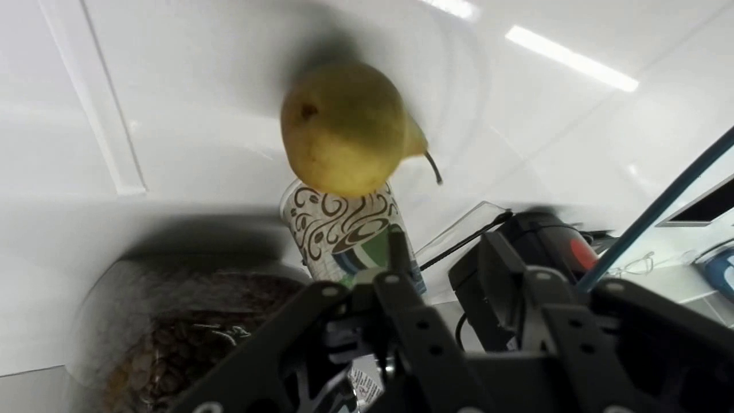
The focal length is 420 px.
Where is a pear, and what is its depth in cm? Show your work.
Position in the image: (350, 129)
Endpoints: (347, 62), (367, 193)
Size in the image = √((367 − 347)² + (193 − 62)²) = 133 px
Physical size ≈ 6.2 cm
Distance = focal length × physical size ÷ size in the image = 420 × 6.2 ÷ 133 = 19.6 cm
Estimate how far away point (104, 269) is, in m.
0.287
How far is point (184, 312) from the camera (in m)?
0.237
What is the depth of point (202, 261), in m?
0.286
